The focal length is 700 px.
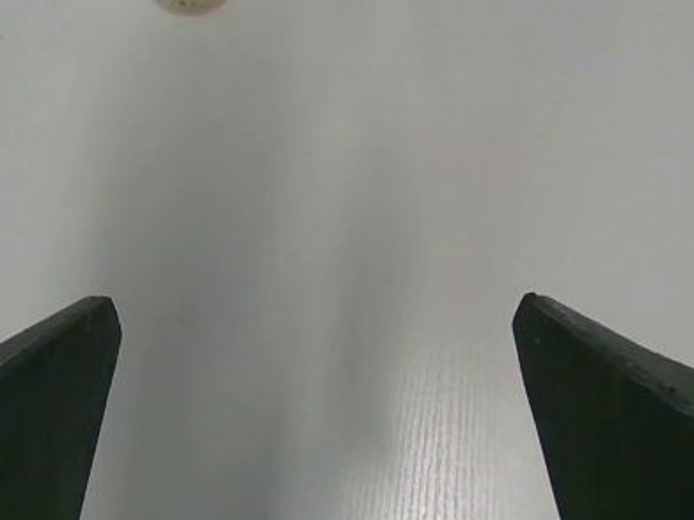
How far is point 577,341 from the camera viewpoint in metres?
0.118

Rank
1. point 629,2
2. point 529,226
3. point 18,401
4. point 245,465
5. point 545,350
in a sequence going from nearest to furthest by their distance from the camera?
point 18,401
point 545,350
point 245,465
point 529,226
point 629,2

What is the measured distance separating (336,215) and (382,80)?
0.248 feet

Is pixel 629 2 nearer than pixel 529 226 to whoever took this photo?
No

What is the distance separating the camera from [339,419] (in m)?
0.324

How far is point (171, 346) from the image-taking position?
1.076 feet

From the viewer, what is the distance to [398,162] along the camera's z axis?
34.7 centimetres

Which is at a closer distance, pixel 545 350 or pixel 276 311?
pixel 545 350

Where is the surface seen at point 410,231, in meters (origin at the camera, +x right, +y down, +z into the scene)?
(0.031, -0.014, 0.341)

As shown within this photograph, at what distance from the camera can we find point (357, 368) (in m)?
0.328

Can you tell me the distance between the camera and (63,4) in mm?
359

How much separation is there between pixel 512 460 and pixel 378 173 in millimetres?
149

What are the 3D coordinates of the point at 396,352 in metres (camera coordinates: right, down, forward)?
(0.023, 0.043, 0.330)

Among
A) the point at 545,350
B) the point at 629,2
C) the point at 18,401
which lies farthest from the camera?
the point at 629,2

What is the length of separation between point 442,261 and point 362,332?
52 millimetres

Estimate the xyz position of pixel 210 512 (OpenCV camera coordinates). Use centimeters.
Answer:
(-6.2, 11.4, 31.5)

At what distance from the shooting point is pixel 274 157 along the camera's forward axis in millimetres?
346

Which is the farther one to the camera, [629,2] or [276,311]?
[629,2]

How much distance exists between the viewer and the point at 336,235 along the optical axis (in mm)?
340

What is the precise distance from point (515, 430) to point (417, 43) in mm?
198

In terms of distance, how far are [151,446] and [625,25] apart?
319 millimetres

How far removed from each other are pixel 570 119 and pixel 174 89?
0.203 m

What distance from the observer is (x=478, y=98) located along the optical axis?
355 millimetres
